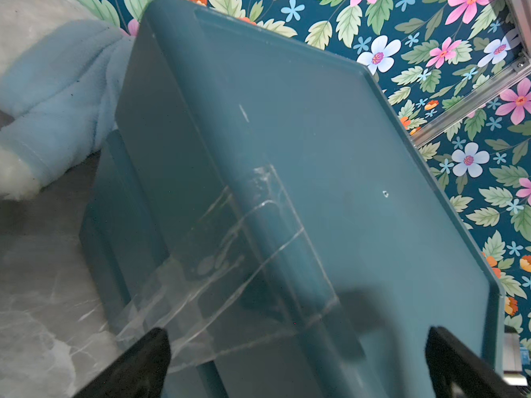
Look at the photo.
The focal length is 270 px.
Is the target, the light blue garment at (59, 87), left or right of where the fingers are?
left
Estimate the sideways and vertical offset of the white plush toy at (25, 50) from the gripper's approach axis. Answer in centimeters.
left by 21.0 centimeters and up by 8.6 centimeters
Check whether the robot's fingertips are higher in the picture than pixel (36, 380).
yes
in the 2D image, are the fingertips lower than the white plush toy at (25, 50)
yes
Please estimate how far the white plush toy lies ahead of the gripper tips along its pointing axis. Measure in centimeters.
16.1 centimeters
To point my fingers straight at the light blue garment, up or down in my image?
up
